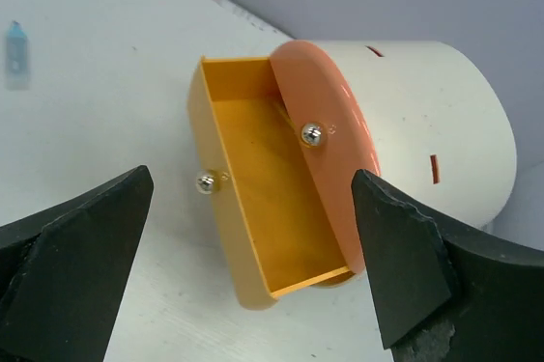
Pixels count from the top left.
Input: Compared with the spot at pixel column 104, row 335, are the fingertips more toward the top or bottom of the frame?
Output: top
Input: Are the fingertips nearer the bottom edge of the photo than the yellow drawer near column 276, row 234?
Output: no
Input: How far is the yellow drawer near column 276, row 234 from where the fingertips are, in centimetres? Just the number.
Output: 23.8
